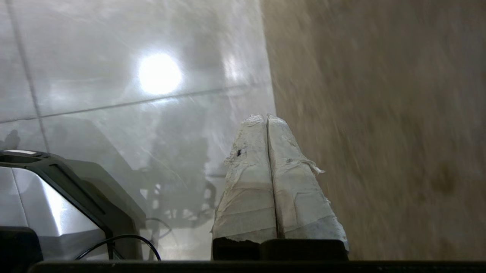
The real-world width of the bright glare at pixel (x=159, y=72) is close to 0.098m.
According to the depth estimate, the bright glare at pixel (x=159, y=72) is 0.602m from the camera.
